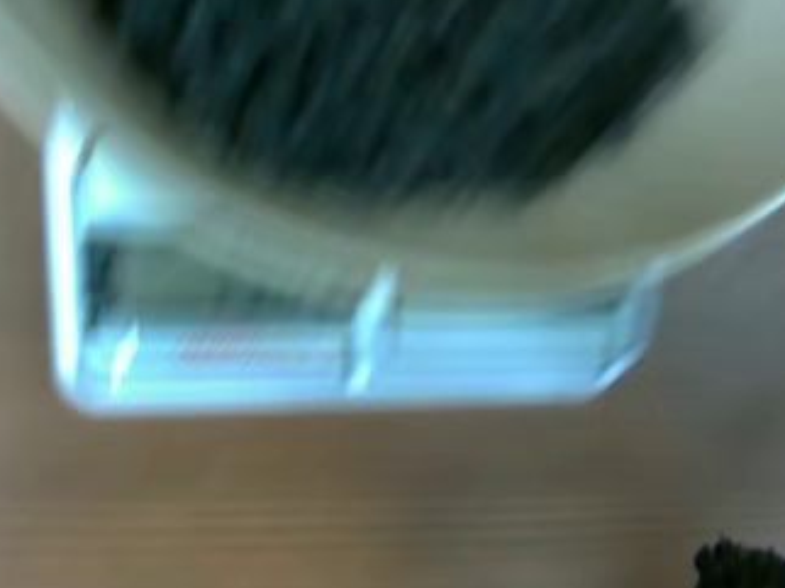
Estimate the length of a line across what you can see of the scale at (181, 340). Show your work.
Actual size ≈ 14.6 cm
Edge pixels: (48, 251), (565, 402)
Size in pixels = sqrt((565 - 48)^2 + (402 - 251)^2) = 539 px
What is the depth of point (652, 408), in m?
0.236
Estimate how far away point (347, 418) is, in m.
0.220
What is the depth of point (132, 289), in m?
0.186
